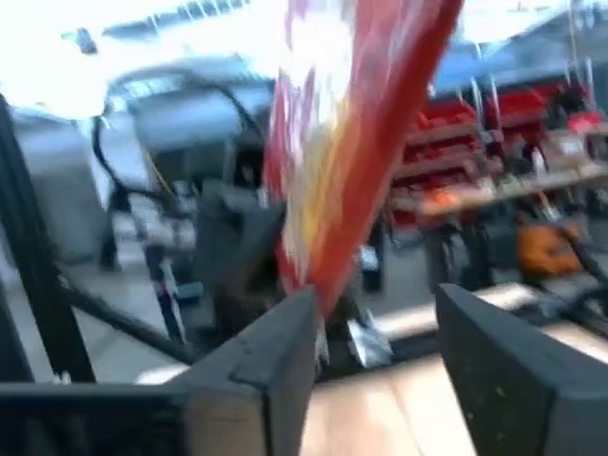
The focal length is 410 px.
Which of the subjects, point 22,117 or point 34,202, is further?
point 22,117

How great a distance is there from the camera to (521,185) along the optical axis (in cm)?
288.5

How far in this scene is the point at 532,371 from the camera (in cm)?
6.0

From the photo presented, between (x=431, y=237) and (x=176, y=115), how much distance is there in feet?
10.346

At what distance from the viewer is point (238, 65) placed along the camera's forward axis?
14.309 feet

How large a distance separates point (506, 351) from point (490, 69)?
5242 millimetres

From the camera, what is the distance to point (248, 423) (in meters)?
0.052

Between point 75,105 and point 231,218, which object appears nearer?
point 231,218

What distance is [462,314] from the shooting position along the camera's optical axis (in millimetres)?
85

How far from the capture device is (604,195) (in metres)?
3.299

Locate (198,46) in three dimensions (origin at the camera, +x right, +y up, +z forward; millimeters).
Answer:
(-1052, 1822, 4187)

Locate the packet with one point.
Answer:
(341, 139)

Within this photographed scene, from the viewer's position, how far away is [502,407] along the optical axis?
7.0cm

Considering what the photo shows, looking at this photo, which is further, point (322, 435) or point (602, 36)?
point (602, 36)

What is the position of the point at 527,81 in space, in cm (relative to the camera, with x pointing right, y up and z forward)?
(240.4, 157.4, 420.5)

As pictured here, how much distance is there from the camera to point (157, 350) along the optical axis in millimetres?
575

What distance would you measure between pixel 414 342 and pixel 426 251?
2.451 metres

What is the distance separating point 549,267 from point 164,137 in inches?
155.93
